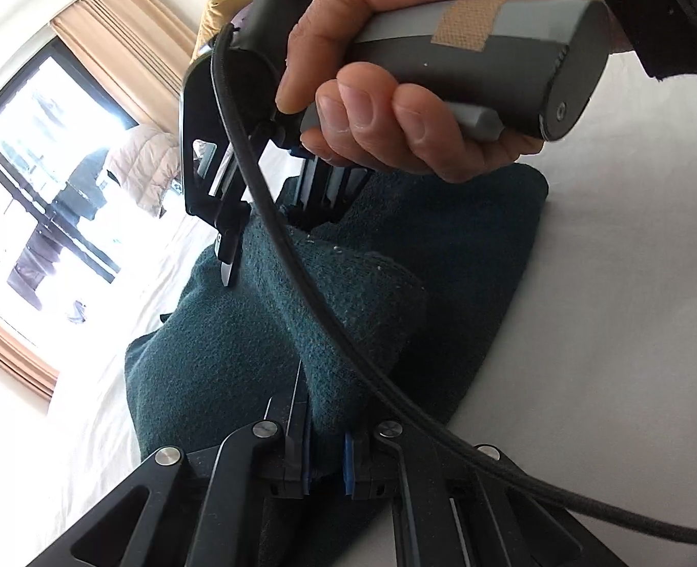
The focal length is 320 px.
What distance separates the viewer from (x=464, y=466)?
0.217 feet

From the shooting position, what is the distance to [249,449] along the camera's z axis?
0.068 m

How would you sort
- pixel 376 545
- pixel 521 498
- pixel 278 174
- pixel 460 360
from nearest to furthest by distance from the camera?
pixel 521 498, pixel 376 545, pixel 460 360, pixel 278 174

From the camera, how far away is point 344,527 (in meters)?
0.088

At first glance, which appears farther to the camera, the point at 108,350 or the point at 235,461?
the point at 108,350

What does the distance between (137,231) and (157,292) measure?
2830 mm

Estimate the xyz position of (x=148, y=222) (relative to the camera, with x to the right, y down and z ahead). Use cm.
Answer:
(-124.5, -38.5, 167.5)

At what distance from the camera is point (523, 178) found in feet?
0.425

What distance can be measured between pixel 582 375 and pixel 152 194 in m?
2.074

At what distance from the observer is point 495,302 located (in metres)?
0.116

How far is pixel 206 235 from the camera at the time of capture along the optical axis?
1.405ft

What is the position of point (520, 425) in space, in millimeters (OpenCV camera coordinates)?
(54, 43, 80)

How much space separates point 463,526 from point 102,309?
1.150 metres

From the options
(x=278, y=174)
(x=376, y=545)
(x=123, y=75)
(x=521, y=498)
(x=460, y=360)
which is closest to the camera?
(x=521, y=498)

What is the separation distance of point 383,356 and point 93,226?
10.903 ft

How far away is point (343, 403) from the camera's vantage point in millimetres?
81

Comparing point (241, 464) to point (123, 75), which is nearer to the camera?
point (241, 464)

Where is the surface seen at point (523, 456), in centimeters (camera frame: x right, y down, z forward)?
(5.4, 5.1, 7.4)

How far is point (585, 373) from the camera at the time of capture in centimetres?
7.6

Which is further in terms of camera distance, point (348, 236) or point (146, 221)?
point (146, 221)

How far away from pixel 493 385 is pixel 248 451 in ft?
0.257

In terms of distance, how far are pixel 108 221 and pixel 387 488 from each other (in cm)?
332.5

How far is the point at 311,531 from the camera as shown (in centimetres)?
9.0
